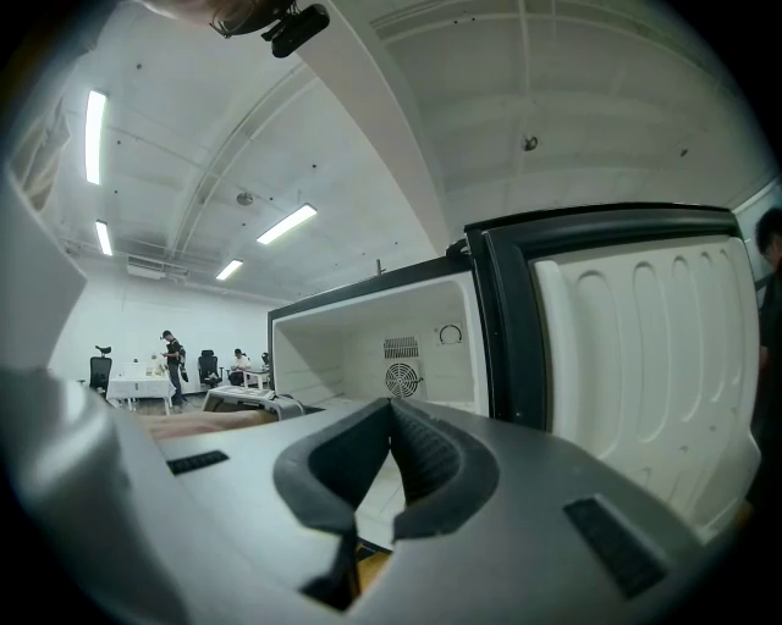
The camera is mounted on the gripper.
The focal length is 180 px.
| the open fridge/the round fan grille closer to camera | The round fan grille. |
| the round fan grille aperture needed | 7.7 cm. |
